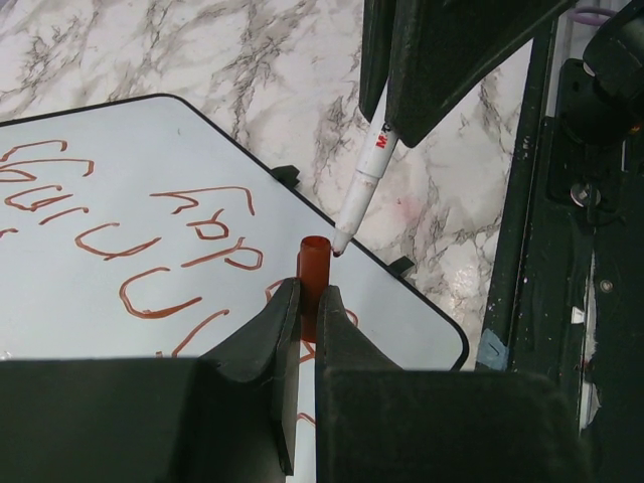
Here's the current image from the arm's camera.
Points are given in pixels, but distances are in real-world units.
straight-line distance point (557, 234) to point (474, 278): 103mm
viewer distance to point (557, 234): 400mm
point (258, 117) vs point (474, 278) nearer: point (474, 278)
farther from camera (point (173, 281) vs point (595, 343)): point (595, 343)
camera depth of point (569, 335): 362mm
